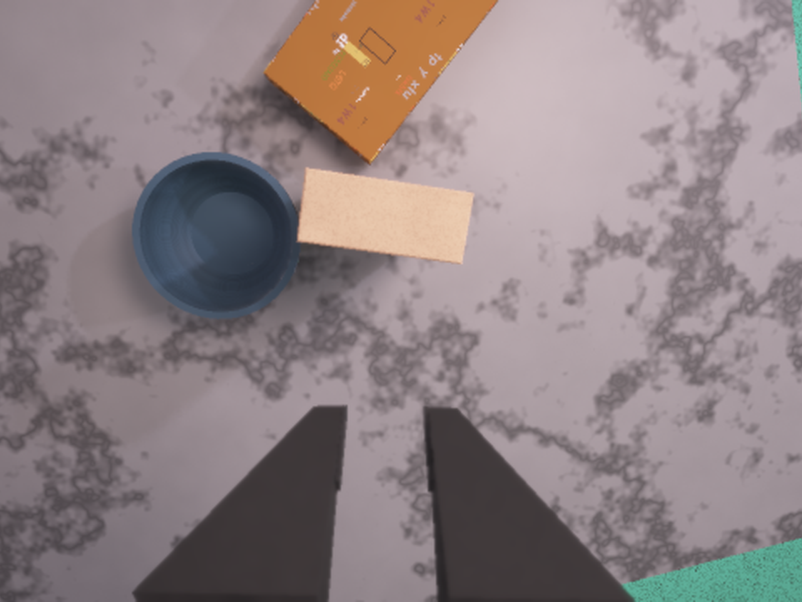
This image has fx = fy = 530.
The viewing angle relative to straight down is 12 degrees.
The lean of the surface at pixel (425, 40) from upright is 90 degrees.
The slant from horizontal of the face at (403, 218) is 0 degrees.
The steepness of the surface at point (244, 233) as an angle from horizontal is 0 degrees.
